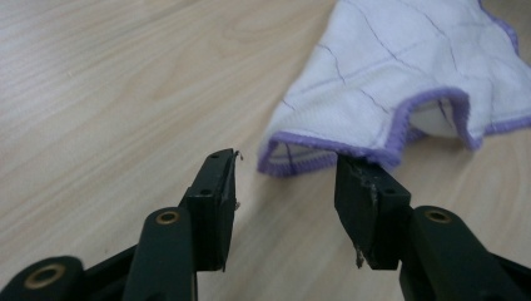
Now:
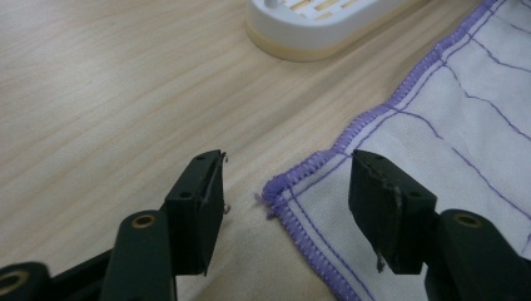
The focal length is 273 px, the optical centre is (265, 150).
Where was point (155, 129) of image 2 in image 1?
[57, 26]
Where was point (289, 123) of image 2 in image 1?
[155, 23]
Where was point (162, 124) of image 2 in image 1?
[62, 23]
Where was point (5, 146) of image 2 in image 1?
out of view
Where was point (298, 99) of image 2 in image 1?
[164, 11]
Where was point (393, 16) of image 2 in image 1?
out of view
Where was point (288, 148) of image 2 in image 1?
[151, 35]
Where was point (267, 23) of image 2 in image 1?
out of view
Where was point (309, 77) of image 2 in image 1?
[175, 0]
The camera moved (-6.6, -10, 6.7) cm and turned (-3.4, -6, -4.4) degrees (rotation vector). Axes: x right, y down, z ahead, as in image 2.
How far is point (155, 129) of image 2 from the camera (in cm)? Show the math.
Same point in image 1: (57, 26)
Lens distortion: small
Without the rotation = (57, 26) rotated by (3.4, 6, 4.4) degrees = (104, 1)
Shift in y = 1 - 129 = -128 px
Pixels from centre = 1 - 150 = -149 px
Depth = (focal length * move down - pixels from centre * move ahead) / shift = (273 * (-10) - (-149) * 6.7) / (-128) = (-2730 - (-998.3)) / (-128) = -1731.7 / (-128) = 13.5 cm
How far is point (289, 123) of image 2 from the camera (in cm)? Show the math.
Same point in image 1: (155, 23)
Lens distortion: small
Without the rotation = (155, 23) rotated by (3.4, 6, 4.4) degrees = (195, 0)
Shift in y = 0 - 123 = -123 px
Pixels from centre = 0 - 150 = -150 px
Depth = (focal length * move down - pixels from centre * move ahead) / shift = (273 * (-10) - (-150) * 6.7) / (-123) = (-2730 - (-1005)) / (-123) = -1725 / (-123) = 14.0 cm
